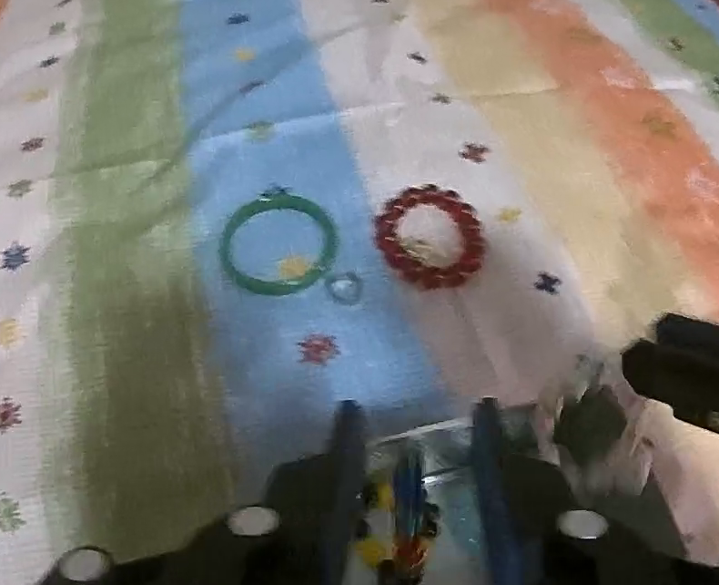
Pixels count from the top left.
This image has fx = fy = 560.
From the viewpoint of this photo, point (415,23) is 47.9 cm away.
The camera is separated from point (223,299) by 32.2 cm.
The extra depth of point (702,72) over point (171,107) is 7.9 cm.
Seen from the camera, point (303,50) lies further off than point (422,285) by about 12.1 cm.
